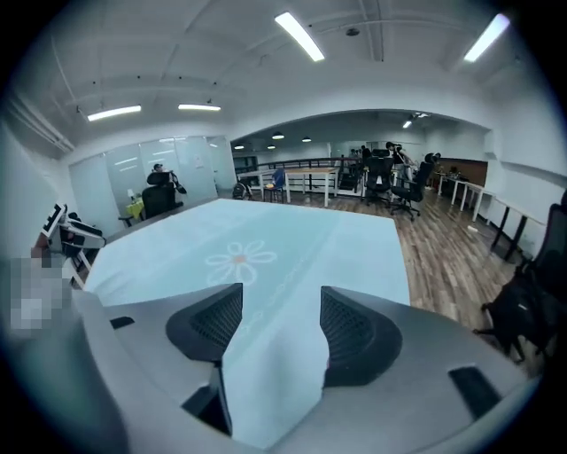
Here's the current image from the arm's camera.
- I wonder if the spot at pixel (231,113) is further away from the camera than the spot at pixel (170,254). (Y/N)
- Y
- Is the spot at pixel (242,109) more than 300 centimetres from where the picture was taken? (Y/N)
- Y
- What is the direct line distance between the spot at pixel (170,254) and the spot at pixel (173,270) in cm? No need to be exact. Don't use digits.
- nine centimetres
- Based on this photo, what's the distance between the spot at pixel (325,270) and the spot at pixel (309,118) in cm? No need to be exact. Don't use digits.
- four hundred eight centimetres
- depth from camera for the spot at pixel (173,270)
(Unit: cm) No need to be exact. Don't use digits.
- twenty-five centimetres
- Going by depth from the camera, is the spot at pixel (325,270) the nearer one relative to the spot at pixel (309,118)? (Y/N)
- Y
